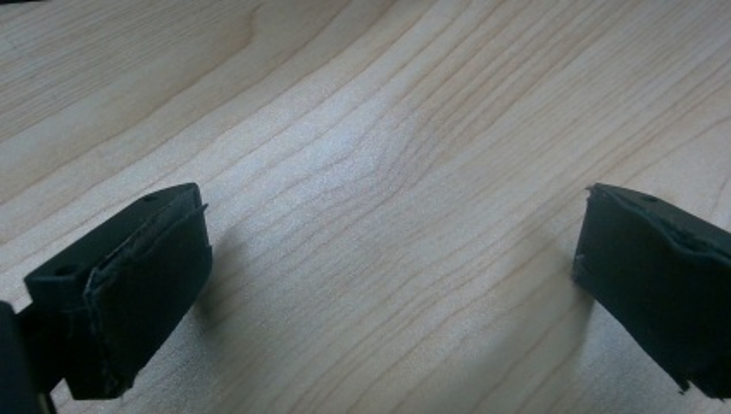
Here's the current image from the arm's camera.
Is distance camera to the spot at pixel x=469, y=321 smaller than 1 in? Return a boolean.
false

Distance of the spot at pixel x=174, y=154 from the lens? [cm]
approx. 10.8 cm

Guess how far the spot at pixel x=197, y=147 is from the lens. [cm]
approx. 10.9 cm

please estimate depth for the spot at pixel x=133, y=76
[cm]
approx. 11.8 cm

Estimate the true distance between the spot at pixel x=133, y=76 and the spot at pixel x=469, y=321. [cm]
approx. 12.4 cm

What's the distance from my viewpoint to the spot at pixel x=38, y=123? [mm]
approx. 112 mm

